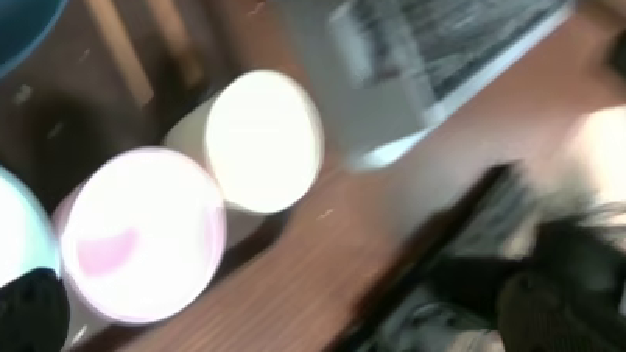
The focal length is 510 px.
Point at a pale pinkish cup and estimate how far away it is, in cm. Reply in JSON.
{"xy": [142, 218], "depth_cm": 24.4}
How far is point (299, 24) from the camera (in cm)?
40.6
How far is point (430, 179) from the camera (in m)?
0.509
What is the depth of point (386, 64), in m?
0.373
